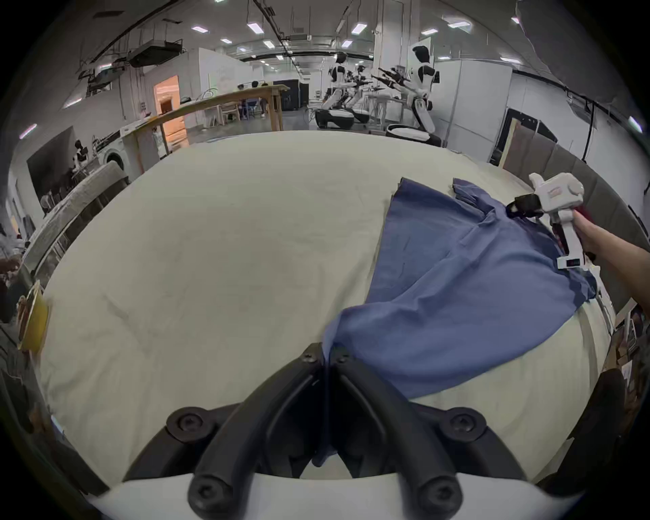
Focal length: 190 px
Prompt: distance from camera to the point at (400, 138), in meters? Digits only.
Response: 1.949

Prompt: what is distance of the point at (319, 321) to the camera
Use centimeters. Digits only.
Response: 16.9

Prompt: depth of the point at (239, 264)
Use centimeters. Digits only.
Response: 21.3

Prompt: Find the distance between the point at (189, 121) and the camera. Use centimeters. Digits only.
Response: 412.3

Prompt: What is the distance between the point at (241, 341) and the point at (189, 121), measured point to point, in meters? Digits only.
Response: 7.488

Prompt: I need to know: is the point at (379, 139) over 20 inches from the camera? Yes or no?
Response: Yes

